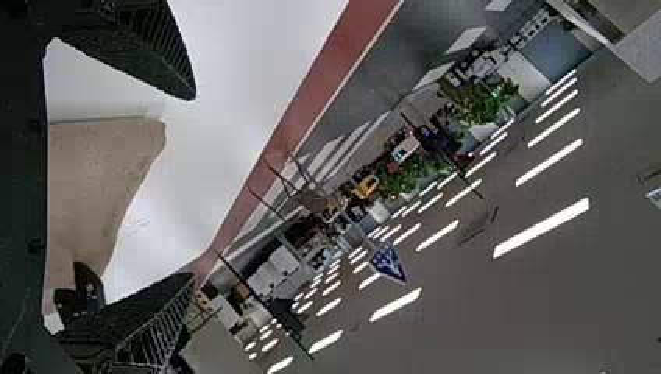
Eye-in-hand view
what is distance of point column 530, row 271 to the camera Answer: 3582mm from the camera.
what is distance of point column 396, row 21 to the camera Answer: 3131mm from the camera.
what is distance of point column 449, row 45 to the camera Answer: 5640mm from the camera.
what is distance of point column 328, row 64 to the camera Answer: 2871mm from the camera.
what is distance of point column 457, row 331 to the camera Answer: 3769mm from the camera.
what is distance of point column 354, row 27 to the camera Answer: 2680mm from the camera.
